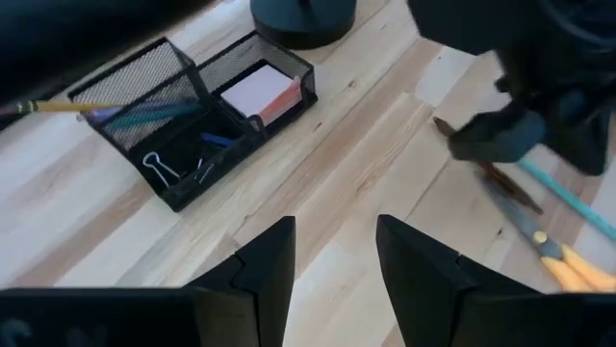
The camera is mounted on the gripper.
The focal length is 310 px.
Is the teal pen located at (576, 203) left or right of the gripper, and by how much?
right: 24.9 centimeters

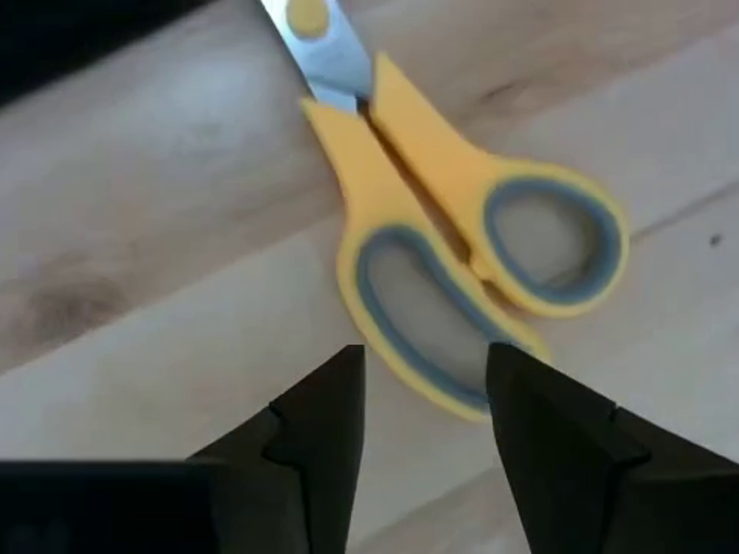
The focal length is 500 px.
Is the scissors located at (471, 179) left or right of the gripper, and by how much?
right: 1.3 centimeters

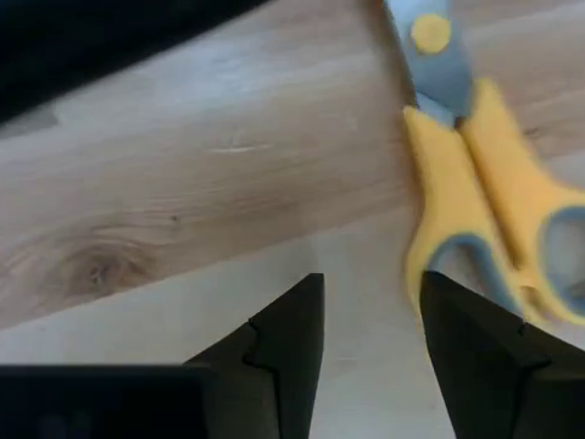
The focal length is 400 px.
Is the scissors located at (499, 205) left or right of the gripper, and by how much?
right: 3.7 centimeters

